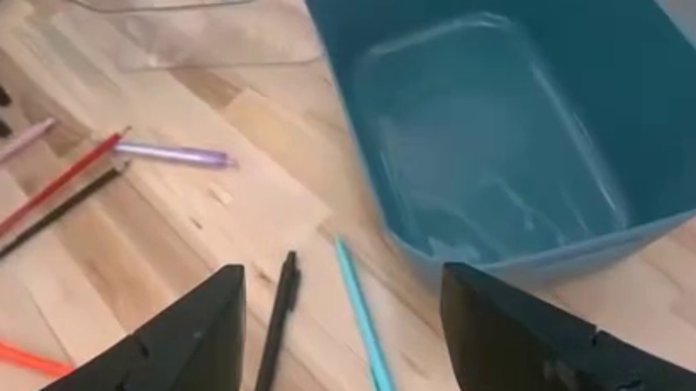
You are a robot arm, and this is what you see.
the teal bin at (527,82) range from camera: 44.9 centimeters
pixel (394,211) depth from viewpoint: 41.0 centimeters
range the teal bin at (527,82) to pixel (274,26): 23.6 centimeters
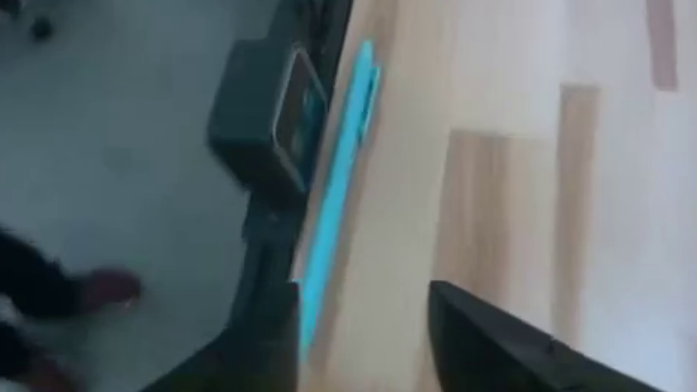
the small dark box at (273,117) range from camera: 15.9 centimeters
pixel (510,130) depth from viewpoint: 20.8 centimeters
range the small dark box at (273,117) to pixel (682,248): 15.3 centimeters
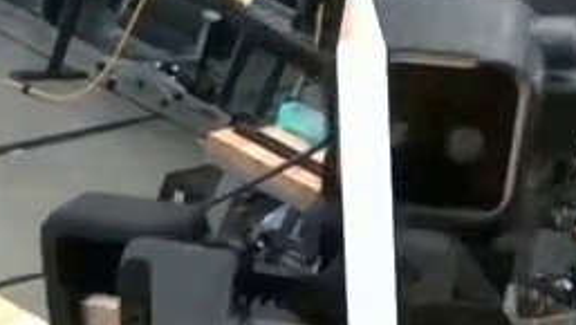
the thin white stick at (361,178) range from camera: 9.7 centimeters
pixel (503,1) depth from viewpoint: 17.6 centimeters
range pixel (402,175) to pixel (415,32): 3.4 centimeters
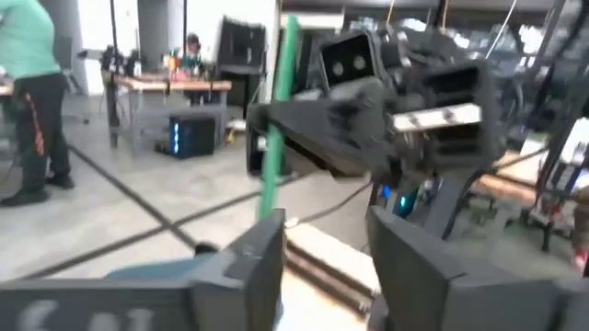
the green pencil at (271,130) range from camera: 15.9 centimeters
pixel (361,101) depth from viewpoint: 18.5 centimeters
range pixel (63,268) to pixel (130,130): 184.5 centimeters
